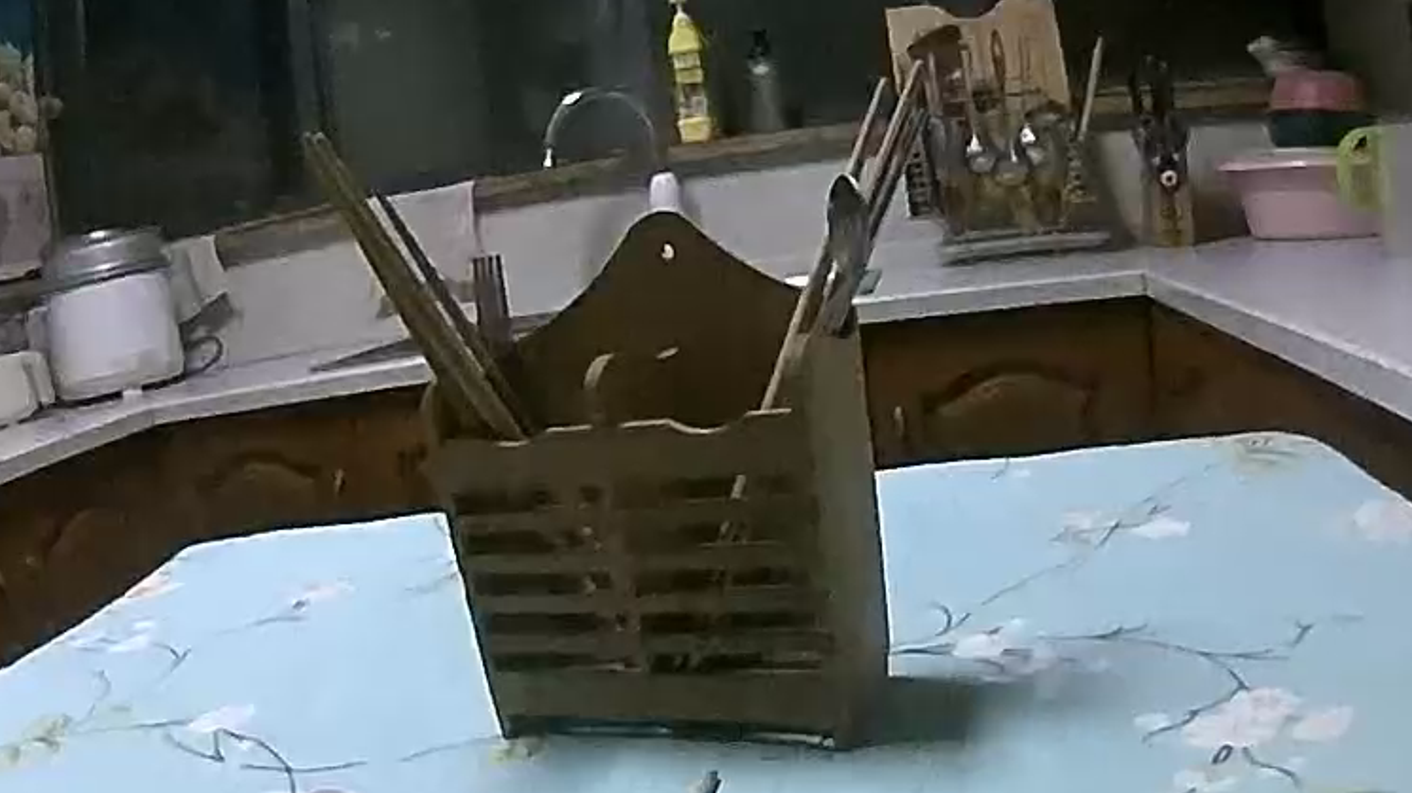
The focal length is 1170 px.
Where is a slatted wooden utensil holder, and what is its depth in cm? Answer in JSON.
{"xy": [670, 553], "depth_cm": 39.5}
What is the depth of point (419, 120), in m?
2.154
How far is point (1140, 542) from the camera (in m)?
0.552
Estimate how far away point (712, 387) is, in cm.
43.9
